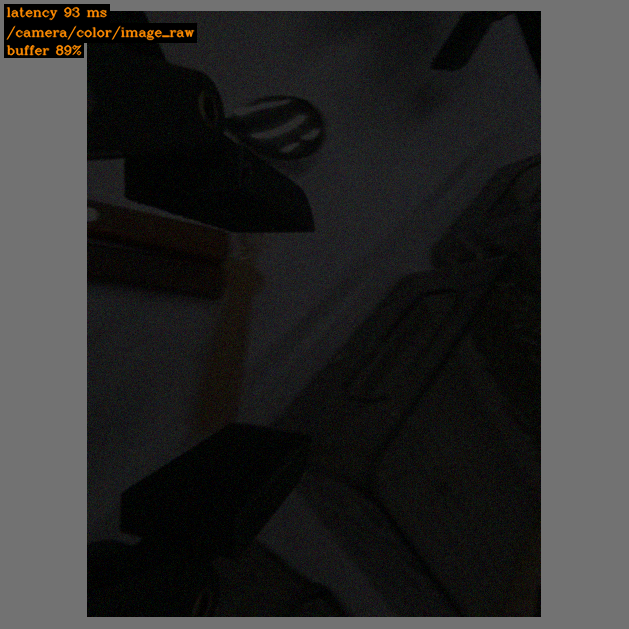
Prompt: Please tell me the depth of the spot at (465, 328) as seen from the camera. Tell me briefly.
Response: Approximately 7.4 inches.

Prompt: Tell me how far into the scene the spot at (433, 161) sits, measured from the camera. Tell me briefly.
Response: 12.3 inches from the camera.

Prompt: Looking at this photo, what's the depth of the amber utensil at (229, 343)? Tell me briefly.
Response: Roughly 7.4 inches.

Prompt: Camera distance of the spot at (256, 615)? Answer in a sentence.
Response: The spot at (256, 615) sits about 5.0 inches away.

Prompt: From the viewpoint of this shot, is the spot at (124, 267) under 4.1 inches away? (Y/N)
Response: N

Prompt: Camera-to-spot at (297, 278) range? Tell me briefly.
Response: 8.9 inches or so.

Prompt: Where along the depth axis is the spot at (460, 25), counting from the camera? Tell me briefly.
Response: Depth: 10.3 inches.

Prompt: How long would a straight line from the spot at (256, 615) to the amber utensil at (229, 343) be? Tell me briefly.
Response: About 3.9 inches, straight-line.

